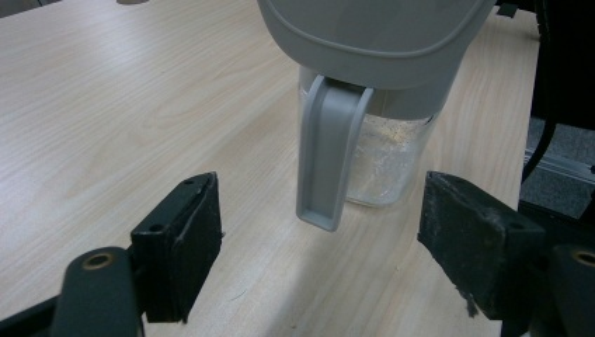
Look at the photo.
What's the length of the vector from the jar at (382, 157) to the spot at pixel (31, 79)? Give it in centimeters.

32.9

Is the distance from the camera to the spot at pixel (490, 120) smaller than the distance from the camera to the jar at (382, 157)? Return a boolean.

False

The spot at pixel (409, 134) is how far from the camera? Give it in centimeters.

14.5

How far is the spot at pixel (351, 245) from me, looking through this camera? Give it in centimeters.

17.0

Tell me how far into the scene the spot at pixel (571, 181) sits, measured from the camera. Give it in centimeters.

97.7

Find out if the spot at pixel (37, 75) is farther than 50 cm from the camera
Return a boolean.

False

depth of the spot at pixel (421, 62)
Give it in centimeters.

9.8

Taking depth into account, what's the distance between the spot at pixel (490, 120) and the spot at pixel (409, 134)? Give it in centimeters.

14.8

